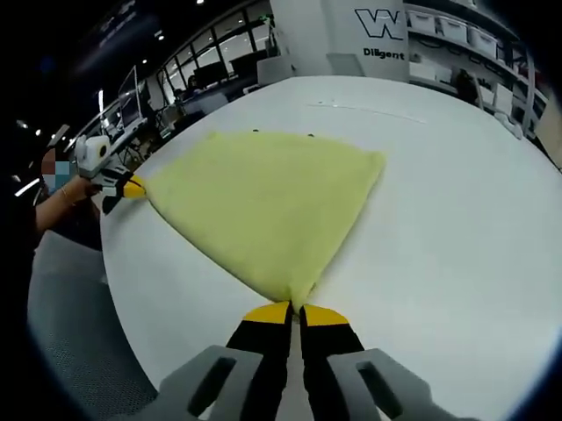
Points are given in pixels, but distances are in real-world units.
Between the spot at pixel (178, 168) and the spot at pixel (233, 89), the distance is 203cm.
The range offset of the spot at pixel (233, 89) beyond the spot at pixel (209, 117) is 110cm.
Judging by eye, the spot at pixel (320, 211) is 17cm from the camera.
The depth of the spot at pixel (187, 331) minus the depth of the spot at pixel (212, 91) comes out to -156cm.
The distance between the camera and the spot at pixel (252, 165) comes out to 24cm.
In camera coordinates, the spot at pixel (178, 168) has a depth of 30cm.
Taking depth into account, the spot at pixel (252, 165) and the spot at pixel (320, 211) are 13cm apart.
